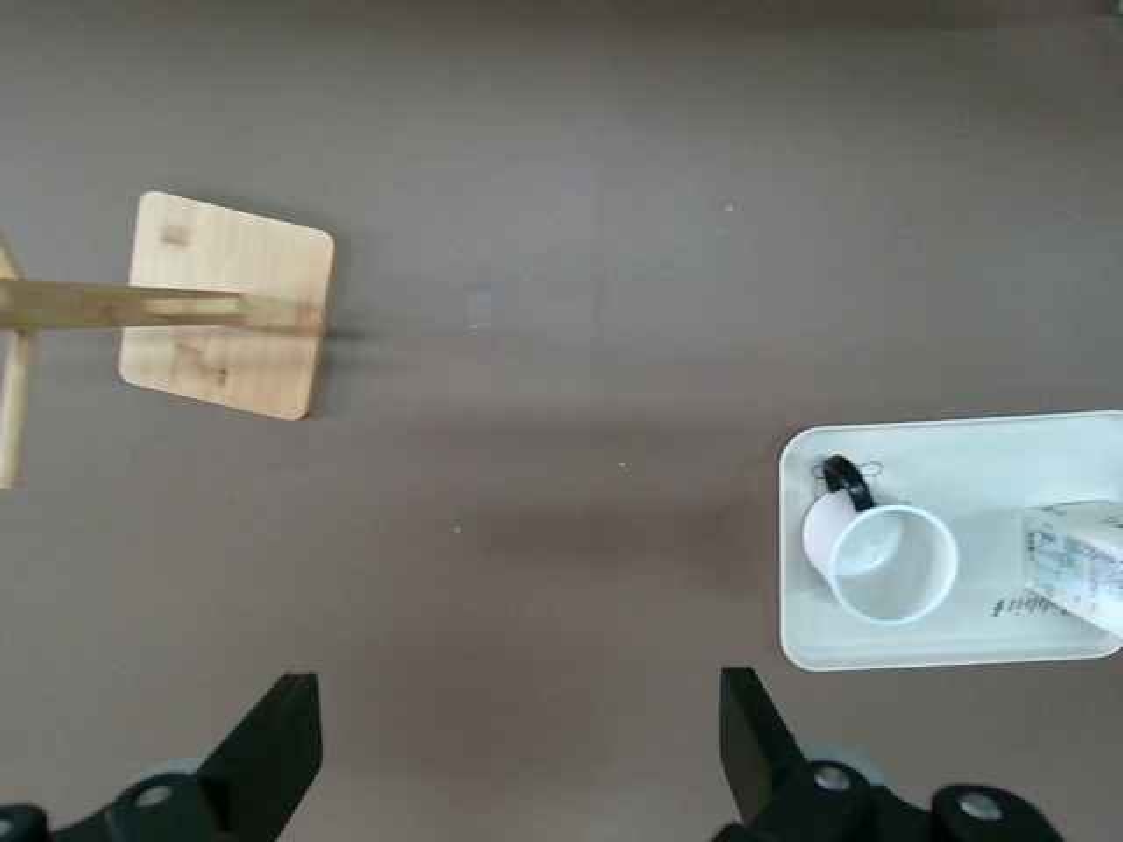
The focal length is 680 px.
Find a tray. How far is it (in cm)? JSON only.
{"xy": [976, 472], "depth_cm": 57.6}
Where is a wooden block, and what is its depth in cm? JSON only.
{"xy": [193, 244], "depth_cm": 55.5}
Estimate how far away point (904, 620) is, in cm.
51.7
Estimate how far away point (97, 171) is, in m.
0.553
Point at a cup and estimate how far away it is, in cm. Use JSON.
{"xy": [886, 560], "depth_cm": 59.2}
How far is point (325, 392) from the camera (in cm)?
57.9
